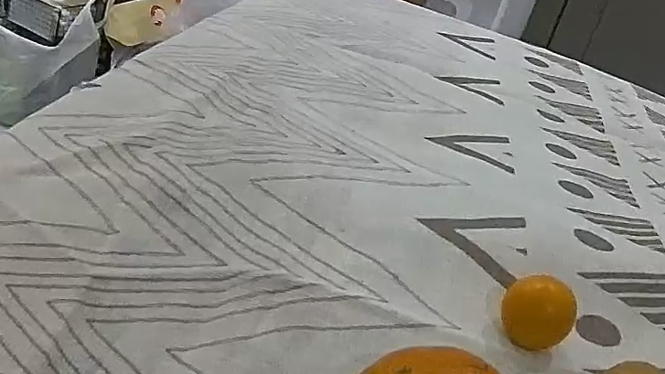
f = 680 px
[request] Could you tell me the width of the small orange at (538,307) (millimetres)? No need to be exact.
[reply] 25
